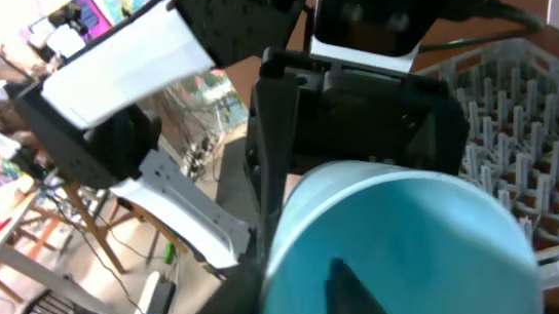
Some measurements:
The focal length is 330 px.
Answer this for the image: the surface at 78,167 closer to the camera than the surface at 533,156?
yes

i need the depth for the surface at 545,8
[cm] No need to be exact.
Relative to the camera, the surface at 545,8 sits at a depth of 81 centimetres.

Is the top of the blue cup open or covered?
Open

Seen from the camera, which is farther off, the surface at 507,150 or the cup at 407,256?
Between the surface at 507,150 and the cup at 407,256, the one lying at greater depth is the surface at 507,150.

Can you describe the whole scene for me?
A black gripper is next to a light blue cup, with a rack of upright prongs behind it on the right. On the left, a black and white robot arm stands in front of a cluttered room with wooden furniture legs and cables on the floor. The view appears tilted.

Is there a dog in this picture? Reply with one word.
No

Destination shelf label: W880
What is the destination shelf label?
W880

How long would a straight line from the cup at 407,256 to the surface at 533,156 be (cm)? No need to be exact.
The distance separating the cup at 407,256 and the surface at 533,156 is roughly 58 centimetres.

